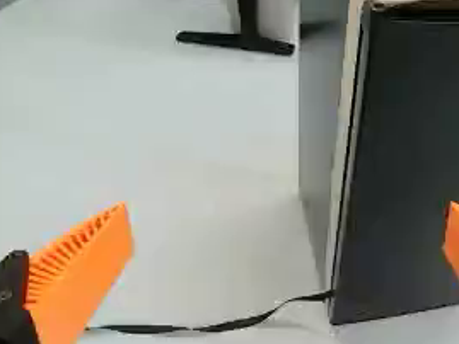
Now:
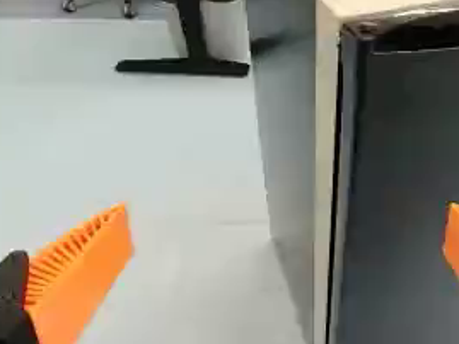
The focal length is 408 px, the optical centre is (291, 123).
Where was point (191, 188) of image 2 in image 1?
[235, 145]
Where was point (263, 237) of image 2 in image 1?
[291, 189]
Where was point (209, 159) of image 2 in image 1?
[251, 123]
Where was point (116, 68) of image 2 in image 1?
[176, 38]
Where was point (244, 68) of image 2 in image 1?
[291, 48]
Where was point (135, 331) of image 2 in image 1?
[181, 249]
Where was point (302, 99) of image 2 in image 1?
[339, 59]
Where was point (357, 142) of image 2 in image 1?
[373, 84]
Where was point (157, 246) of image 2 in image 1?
[203, 187]
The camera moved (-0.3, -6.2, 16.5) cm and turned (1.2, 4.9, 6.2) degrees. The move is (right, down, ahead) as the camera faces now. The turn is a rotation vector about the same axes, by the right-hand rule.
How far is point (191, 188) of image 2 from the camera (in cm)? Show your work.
Same point in image 1: (235, 145)
Lens distortion: small
Without the rotation = (235, 145) rotated by (-1.2, -4.9, -6.2) degrees = (202, 162)
Disparity in y = 162 − 188 = -26 px
Pixels from centre = 162 − 123 = 39 px
Depth = (focal length × move down − pixels from centre × move ahead) ÷ disparity = (408 × (-6.2) − 39 × 16.5) ÷ (-26) = (-2529.6 − 643.5) ÷ (-26) = -3173.1 ÷ (-26) = 122.0 cm
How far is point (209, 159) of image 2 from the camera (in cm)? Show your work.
Same point in image 1: (251, 123)
Lens distortion: small
Without the rotation = (251, 123) rotated by (-1.2, -4.9, -6.2) degrees = (216, 138)
Disparity in y = 138 − 159 = -21 px
Pixels from centre = 138 − 123 = 15 px
Depth = (focal length × move down − pixels from centre × move ahead) ÷ disparity = (408 × (-6.2) − 15 × 16.5) ÷ (-21) = (-2529.6 − 247.5) ÷ (-21) = -2777.1 ÷ (-21) = 132.2 cm
